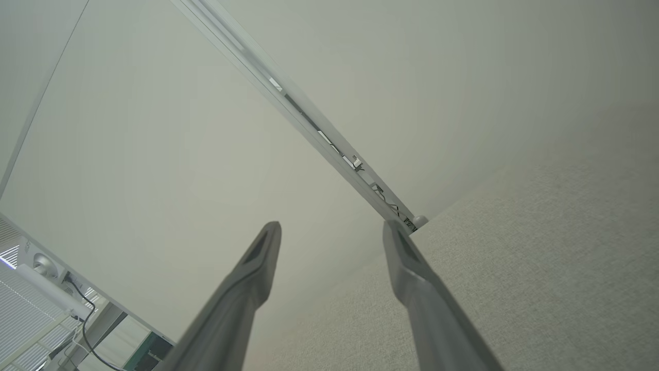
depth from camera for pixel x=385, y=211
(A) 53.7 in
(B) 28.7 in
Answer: B
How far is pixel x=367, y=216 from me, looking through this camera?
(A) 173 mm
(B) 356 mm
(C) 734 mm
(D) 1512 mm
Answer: C
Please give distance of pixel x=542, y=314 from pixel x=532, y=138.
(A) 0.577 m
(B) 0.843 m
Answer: A
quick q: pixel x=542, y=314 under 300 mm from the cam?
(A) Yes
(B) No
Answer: A
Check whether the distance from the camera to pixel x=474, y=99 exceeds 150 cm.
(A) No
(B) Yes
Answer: A
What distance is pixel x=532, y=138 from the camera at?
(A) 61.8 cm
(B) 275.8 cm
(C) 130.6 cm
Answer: A
